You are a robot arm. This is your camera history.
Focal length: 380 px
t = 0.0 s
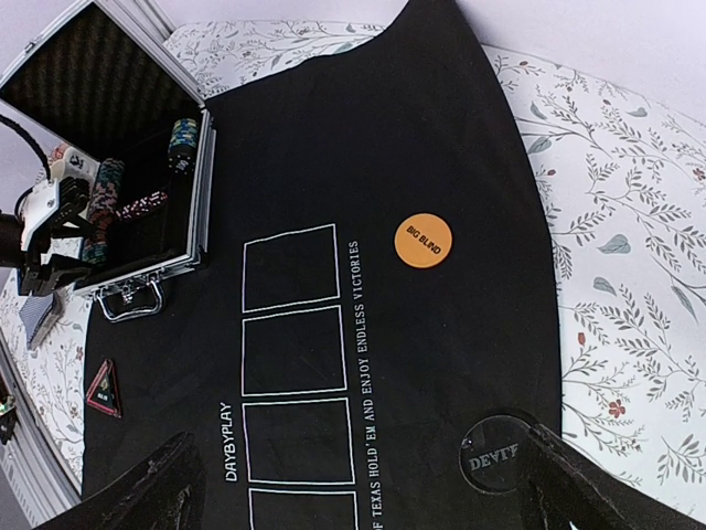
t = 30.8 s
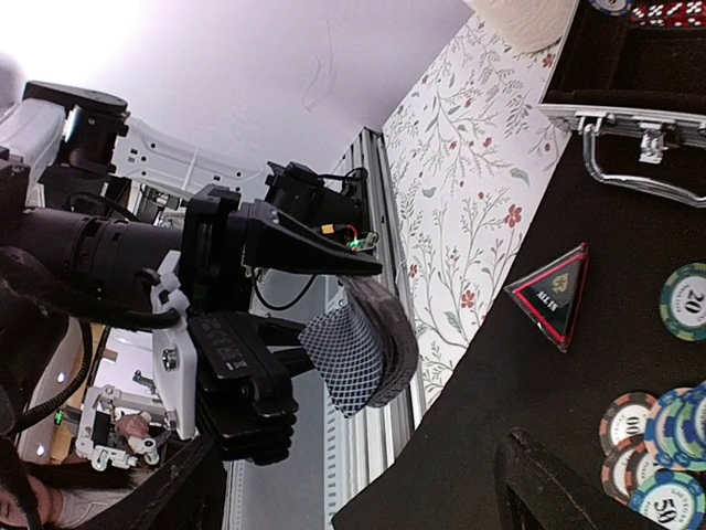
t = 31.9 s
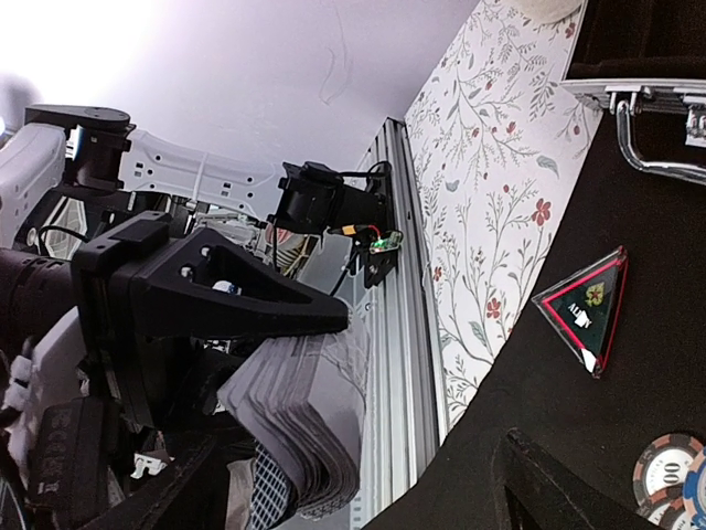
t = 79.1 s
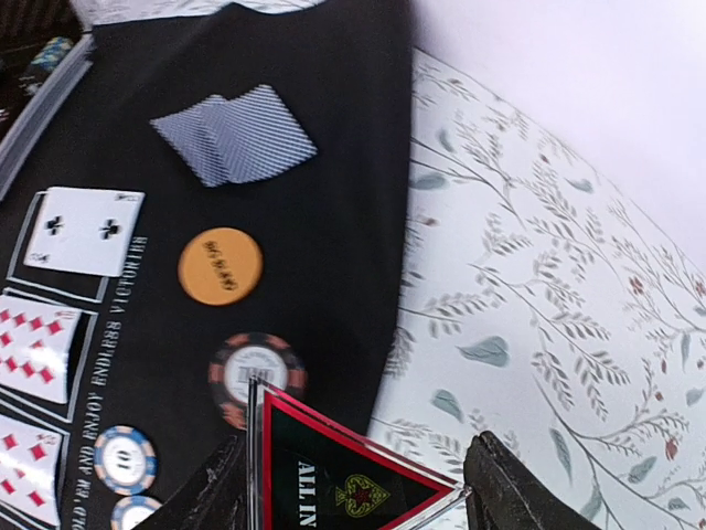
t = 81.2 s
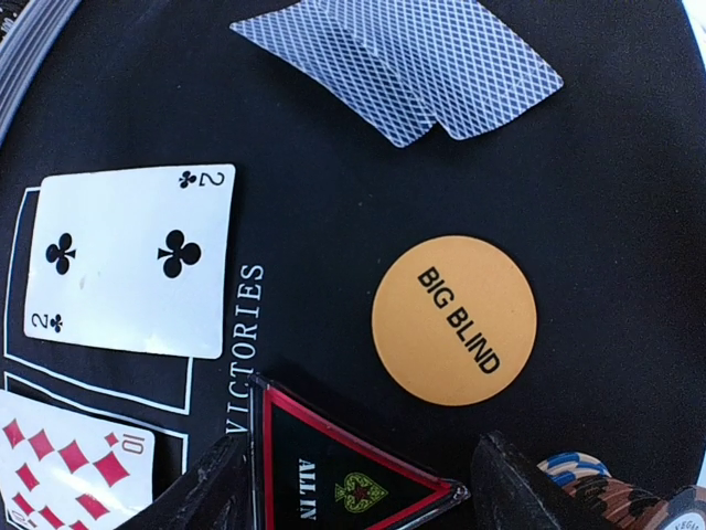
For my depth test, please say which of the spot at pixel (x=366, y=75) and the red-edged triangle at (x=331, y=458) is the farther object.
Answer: the spot at pixel (x=366, y=75)
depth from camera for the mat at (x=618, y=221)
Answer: around 10.5 centimetres
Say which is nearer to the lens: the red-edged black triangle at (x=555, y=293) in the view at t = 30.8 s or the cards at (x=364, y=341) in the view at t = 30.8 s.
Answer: the cards
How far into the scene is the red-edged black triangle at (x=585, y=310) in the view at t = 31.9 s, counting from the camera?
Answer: around 17.8 centimetres
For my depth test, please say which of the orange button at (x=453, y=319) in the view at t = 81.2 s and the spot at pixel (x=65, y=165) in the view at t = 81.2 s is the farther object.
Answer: the spot at pixel (x=65, y=165) in the view at t = 81.2 s
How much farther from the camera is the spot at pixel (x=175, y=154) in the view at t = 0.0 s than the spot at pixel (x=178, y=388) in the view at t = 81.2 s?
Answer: 28.9 centimetres
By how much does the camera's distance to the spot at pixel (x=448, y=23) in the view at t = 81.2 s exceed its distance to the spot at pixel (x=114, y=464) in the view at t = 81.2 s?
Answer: around 3.1 centimetres
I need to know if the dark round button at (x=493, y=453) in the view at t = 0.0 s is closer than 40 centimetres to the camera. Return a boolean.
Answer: true
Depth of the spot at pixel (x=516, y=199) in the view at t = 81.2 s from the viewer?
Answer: around 10.9 centimetres
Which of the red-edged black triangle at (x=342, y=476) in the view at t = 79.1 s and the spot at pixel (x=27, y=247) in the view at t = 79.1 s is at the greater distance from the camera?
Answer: the spot at pixel (x=27, y=247) in the view at t = 79.1 s
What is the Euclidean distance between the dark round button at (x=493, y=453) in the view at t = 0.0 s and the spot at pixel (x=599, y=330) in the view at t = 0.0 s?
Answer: around 12.4 centimetres
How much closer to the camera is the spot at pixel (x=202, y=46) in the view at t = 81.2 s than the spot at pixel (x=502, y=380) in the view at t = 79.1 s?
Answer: 6.7 centimetres
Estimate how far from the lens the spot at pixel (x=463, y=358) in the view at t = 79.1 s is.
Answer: around 20.1 centimetres
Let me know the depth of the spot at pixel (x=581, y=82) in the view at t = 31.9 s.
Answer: around 17.8 centimetres
